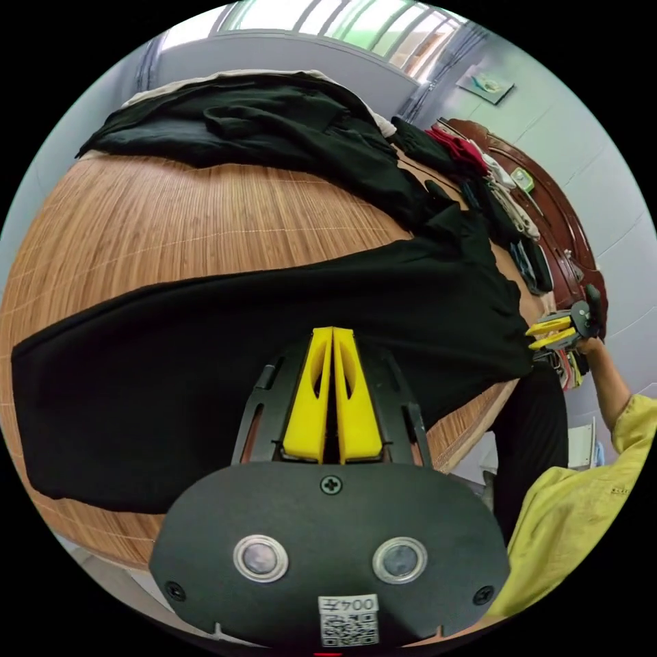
Depth of point (468, 333) from the viewer? A rough figure will do.
31 cm
Measured from the camera, is point (480, 293) farther than point (162, 278)? True or false?
true
how far away is point (378, 336) from the camera in this shot
A rough figure will do.
24 cm
Estimate the real-world distance between point (378, 336) and point (433, 269). A rough figure will do.
19 cm
Please tell me whether point (433, 269) or point (384, 217) is farther from the camera.
point (384, 217)
Please compute the straight-line distance between point (304, 194) and point (468, 333). A rough figure will do.
42 cm
Between point (384, 217) and point (162, 278), how far is it? A rough figure will do.
44 cm
